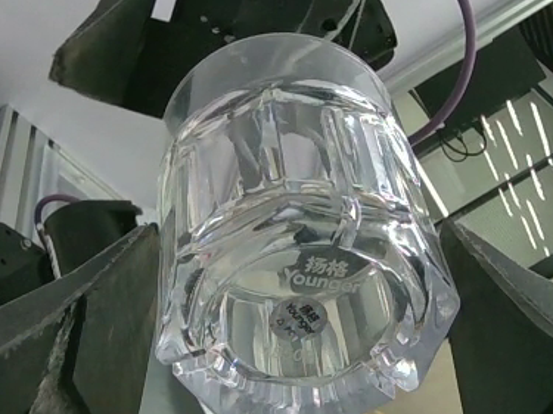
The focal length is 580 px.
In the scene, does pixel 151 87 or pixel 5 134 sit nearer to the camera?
pixel 151 87

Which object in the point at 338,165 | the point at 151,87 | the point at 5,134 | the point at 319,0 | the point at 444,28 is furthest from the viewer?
the point at 444,28

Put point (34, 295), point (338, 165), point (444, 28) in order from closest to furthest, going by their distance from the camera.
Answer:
1. point (34, 295)
2. point (338, 165)
3. point (444, 28)

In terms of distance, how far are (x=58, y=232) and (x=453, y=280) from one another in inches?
16.60

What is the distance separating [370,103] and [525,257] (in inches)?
183.39

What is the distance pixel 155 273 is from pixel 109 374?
3.2 cm

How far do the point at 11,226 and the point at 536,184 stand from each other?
4575mm

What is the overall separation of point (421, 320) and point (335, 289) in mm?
19

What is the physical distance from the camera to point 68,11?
67.5 centimetres

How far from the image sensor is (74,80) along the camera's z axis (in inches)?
9.18

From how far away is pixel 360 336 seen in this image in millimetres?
129

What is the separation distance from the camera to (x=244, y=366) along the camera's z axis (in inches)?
5.12

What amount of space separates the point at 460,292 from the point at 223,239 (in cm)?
4.9

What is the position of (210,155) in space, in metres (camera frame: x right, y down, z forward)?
(-0.016, -0.013, 0.143)

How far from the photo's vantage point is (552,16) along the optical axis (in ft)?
13.64

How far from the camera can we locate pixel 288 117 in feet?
0.47

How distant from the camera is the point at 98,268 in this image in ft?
0.37

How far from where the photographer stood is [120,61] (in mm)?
271

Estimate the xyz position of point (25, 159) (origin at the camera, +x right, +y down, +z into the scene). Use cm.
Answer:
(-30.0, -5.7, 70.6)

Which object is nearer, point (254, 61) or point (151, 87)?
point (254, 61)

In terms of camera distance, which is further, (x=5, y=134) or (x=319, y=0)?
(x=5, y=134)

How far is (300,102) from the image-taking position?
0.483 feet

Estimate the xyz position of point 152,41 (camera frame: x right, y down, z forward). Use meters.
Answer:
(-0.064, -0.085, 0.295)
